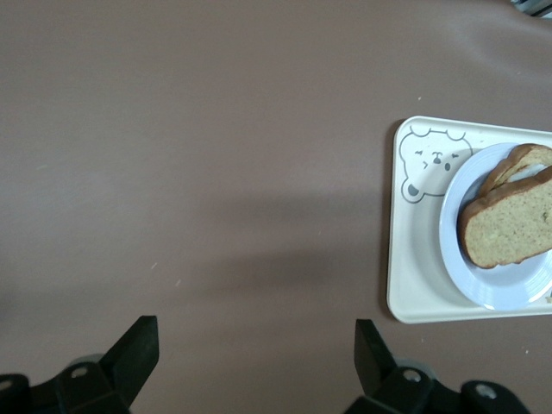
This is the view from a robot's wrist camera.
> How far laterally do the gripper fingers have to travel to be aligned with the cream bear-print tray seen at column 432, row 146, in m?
Something like 0.216 metres right.
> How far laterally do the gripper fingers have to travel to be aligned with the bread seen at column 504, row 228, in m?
Something like 0.296 metres right.
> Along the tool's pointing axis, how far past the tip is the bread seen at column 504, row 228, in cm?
Around 25.8 centimetres to go.
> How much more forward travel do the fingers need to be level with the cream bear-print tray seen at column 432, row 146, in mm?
294 millimetres or so.
